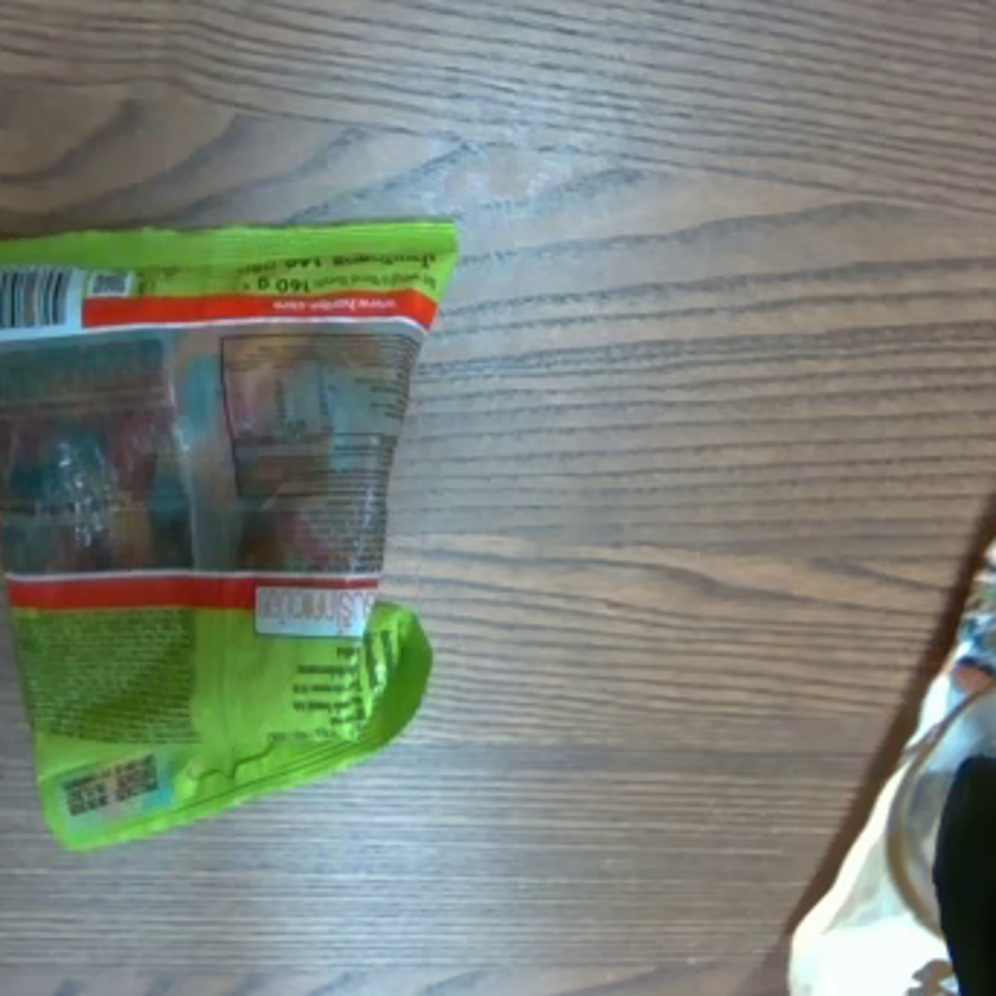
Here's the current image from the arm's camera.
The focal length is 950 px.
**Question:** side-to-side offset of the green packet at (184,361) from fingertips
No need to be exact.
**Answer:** Left by 6 cm

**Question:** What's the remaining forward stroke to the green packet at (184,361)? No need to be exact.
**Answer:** 16 cm

